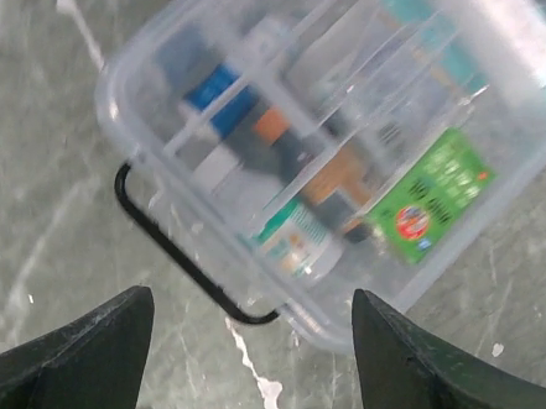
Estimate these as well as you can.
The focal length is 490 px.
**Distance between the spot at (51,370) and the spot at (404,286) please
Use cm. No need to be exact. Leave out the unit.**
17

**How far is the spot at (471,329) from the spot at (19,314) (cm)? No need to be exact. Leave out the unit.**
31

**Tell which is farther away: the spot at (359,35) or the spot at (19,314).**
spot at (19,314)

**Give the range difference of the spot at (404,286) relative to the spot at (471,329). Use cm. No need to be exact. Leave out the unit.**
-14

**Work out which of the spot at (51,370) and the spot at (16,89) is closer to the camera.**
spot at (51,370)

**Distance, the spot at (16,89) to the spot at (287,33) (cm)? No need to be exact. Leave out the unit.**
19

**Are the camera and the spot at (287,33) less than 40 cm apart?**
Yes.

